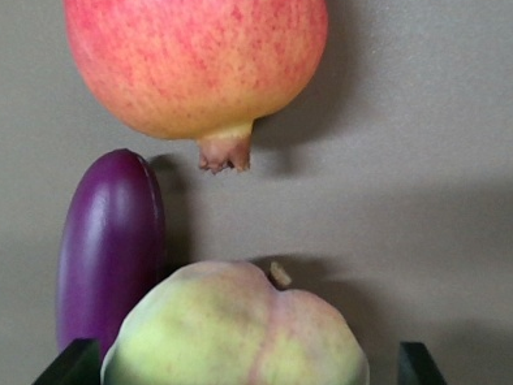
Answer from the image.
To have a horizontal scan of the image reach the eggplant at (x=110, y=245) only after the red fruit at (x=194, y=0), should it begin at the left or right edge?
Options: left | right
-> right
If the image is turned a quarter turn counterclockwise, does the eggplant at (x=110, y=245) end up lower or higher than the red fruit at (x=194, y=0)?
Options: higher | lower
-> lower
